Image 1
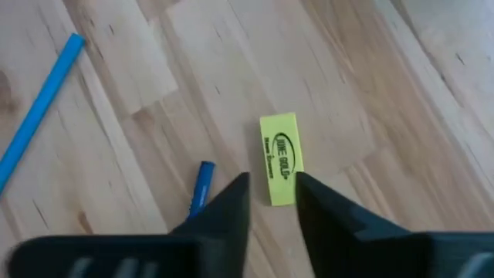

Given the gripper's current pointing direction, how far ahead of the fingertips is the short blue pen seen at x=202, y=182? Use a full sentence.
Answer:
In the gripper's forward direction, the gap from the tips to the short blue pen seen at x=202, y=182 measures 29 millimetres.
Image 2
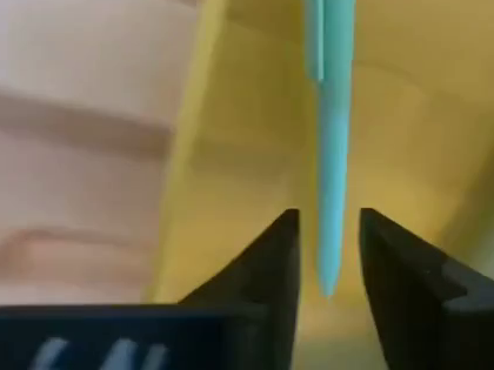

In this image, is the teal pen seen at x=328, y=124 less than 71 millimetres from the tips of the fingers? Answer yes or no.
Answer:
Yes
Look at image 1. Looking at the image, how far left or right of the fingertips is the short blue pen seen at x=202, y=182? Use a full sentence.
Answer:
The left/right gap between the gripper fingers and the short blue pen seen at x=202, y=182 measures 38 millimetres left.
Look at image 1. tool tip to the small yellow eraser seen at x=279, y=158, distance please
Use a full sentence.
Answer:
Measured at the fingertips, my distance to the small yellow eraser seen at x=279, y=158 is 29 millimetres.
